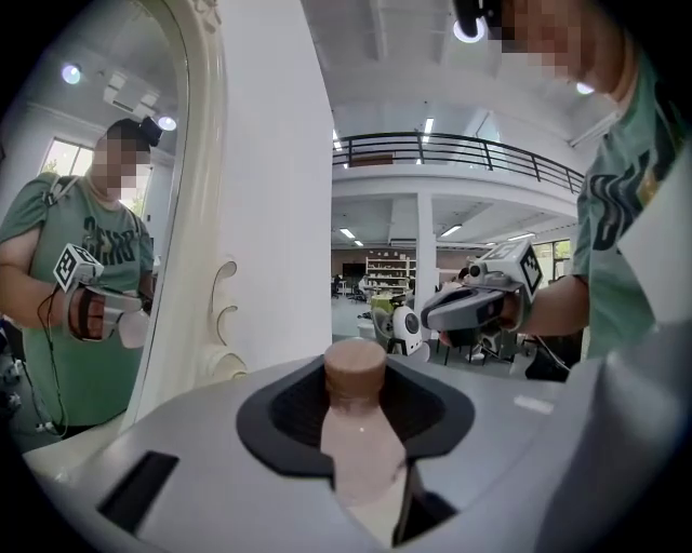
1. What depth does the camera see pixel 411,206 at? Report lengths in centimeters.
295.1 centimeters
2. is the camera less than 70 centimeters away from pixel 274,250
yes
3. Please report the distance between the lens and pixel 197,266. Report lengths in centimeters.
14.9 centimeters
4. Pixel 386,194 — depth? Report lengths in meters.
2.456 meters
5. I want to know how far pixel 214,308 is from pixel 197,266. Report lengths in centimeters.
6.1 centimeters
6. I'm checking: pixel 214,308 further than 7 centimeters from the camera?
yes
